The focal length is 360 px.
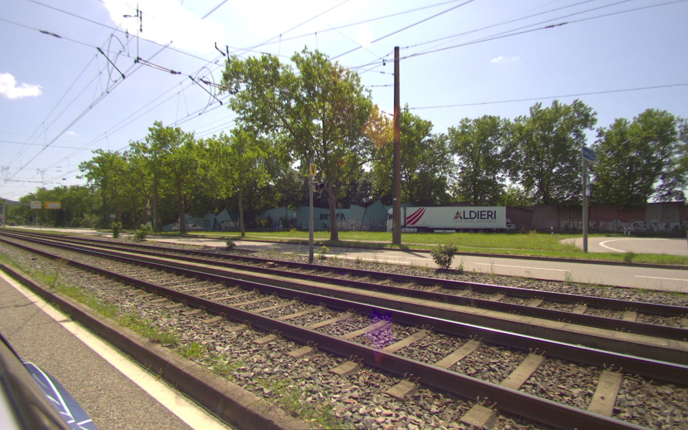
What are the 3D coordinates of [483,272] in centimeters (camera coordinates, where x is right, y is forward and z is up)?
(420, 1036, -165)

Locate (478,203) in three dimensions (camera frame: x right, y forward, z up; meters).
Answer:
(20.80, 53.11, 1.51)

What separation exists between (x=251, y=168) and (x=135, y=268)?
24.2 meters

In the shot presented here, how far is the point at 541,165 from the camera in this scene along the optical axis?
54804 mm

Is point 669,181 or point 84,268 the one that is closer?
point 84,268

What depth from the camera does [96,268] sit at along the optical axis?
11826 mm

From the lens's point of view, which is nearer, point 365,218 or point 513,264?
point 513,264

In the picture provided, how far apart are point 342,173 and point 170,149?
2520 centimetres

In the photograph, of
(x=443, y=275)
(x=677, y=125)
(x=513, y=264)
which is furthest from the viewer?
(x=677, y=125)

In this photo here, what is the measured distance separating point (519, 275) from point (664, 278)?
3706 millimetres

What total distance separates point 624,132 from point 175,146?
186 feet

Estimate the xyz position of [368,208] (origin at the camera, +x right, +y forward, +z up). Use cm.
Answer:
(529, 6296, 99)

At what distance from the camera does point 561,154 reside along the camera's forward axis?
49.6 m

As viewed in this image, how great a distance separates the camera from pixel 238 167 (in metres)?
31.7

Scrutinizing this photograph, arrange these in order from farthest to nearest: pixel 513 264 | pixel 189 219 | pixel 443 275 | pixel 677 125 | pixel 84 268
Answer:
pixel 189 219 → pixel 677 125 → pixel 513 264 → pixel 84 268 → pixel 443 275

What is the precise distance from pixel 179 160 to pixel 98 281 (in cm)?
3018

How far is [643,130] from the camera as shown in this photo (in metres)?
46.0

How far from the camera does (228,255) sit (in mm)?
15493

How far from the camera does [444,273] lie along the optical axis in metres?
9.37

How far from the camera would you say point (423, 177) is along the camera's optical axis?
56016 mm

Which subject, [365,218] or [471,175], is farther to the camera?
[365,218]

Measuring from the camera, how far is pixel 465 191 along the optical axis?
52376mm

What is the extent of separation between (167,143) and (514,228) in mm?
44921
